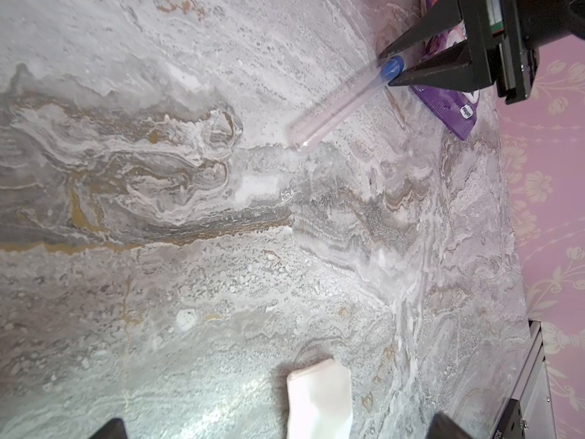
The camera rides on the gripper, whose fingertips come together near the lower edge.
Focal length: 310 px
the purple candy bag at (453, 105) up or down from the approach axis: Up
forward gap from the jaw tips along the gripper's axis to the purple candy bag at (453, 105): 0.315 meters
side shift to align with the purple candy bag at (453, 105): Right: 0.196 meters
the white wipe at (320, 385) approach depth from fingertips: 0.079 meters
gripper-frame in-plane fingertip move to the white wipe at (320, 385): Right: 0.027 meters, then down: 0.070 meters
